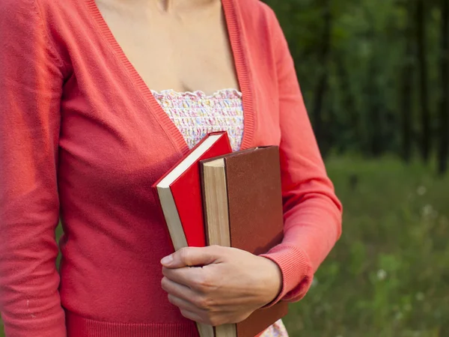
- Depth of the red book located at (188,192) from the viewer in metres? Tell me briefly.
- Looks like 1.020 m.
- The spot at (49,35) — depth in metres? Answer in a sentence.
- It's 1.063 m away.
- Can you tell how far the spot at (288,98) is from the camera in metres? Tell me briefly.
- Depth: 1.278 m.
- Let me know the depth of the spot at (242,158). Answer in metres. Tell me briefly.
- 1.092 m from the camera.
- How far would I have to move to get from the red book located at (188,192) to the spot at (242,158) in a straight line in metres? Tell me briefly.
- Around 0.100 m, point to point.
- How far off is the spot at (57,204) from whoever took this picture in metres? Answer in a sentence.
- It's 1.094 m away.
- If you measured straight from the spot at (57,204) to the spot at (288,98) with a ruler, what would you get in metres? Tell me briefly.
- Estimated: 0.360 m.
